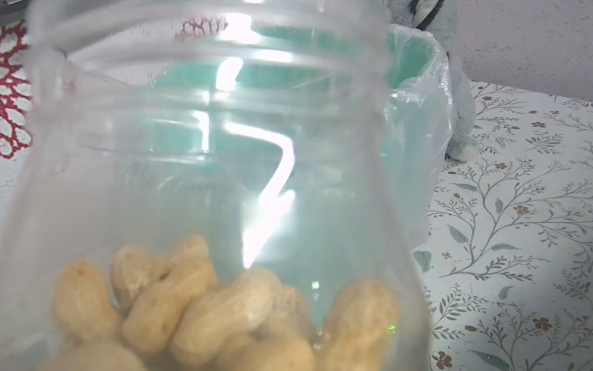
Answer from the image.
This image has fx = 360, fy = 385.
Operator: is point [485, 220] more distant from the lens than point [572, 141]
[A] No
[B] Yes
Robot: [A] No
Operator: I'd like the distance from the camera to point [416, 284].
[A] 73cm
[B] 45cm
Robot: [B] 45cm
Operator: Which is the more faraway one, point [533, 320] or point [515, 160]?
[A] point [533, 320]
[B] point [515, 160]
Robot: [B] point [515, 160]
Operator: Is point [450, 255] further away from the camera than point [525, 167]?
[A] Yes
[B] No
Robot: [B] No
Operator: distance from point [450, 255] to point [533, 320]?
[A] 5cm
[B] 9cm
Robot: [B] 9cm
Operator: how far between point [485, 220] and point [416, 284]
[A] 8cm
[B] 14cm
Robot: [B] 14cm
